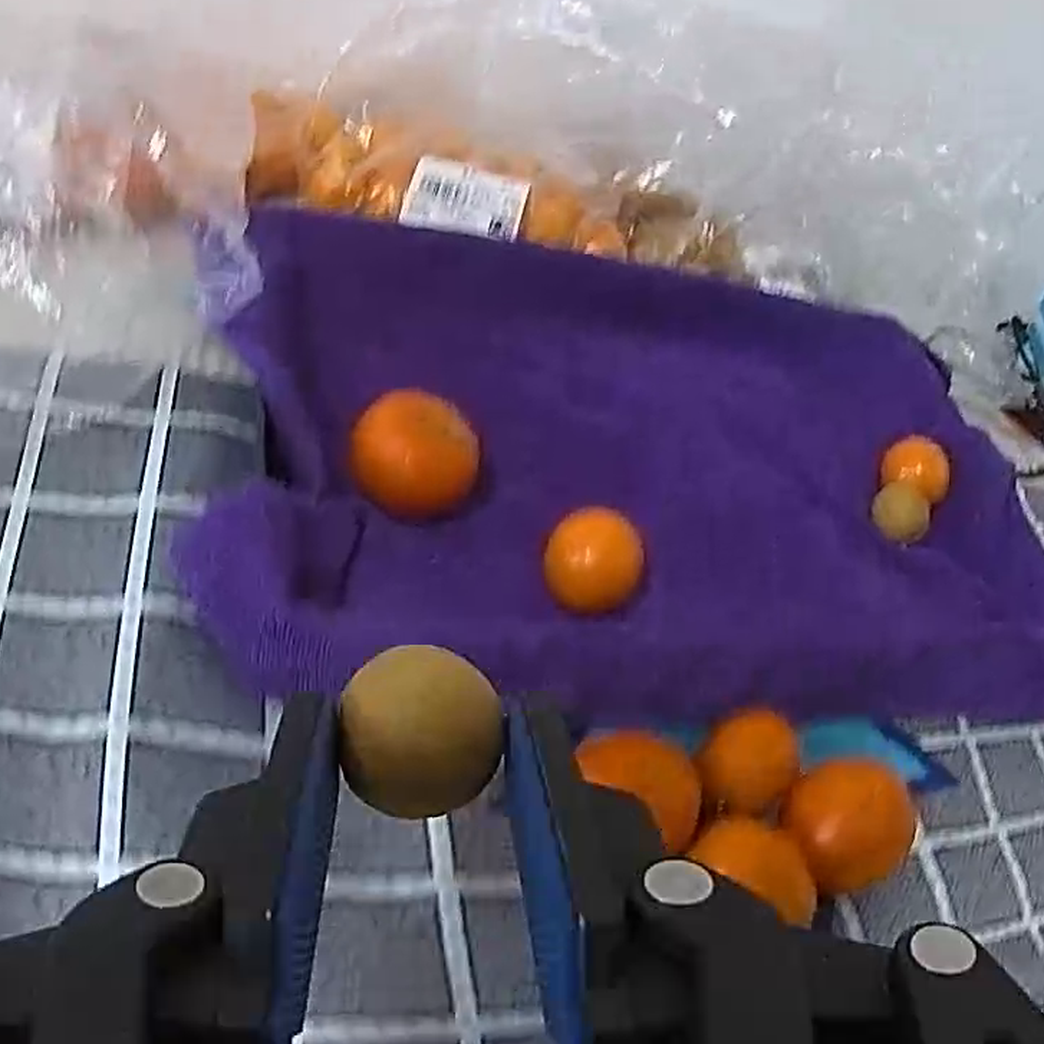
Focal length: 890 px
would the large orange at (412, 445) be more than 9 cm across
no
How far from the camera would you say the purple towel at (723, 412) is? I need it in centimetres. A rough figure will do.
about 37 cm
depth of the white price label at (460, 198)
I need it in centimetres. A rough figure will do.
about 41 cm
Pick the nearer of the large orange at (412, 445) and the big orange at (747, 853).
the big orange
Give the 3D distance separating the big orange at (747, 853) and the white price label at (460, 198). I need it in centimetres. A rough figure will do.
about 32 cm
